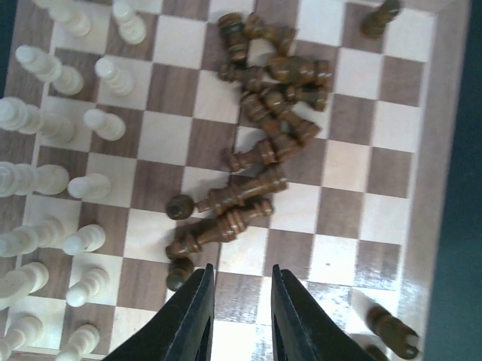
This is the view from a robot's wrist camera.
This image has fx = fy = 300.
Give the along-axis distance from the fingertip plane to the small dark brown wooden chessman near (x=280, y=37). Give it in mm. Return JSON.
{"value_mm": 122}
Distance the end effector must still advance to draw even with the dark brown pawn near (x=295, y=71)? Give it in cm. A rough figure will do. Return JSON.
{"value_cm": 11}
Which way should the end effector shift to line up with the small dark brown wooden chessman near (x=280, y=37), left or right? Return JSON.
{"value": "right"}
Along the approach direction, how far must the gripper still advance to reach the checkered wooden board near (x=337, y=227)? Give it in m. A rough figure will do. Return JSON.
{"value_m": 0.09}
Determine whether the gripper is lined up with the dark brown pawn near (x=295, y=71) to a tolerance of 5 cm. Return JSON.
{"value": false}
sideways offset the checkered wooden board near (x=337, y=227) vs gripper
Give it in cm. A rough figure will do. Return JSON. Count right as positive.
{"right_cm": 6}
